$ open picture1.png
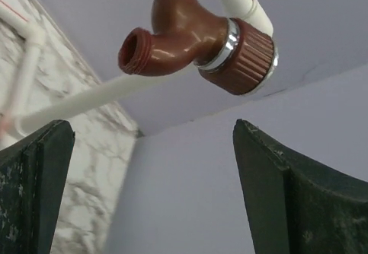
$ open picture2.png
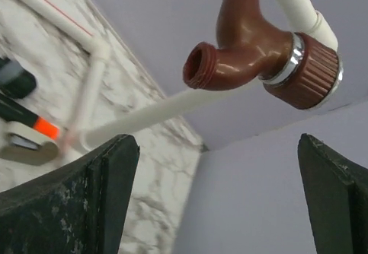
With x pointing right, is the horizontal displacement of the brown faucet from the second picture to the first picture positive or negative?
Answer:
Negative.
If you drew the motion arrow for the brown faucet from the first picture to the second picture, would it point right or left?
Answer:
Right.
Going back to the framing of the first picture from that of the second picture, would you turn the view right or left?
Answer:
Right.
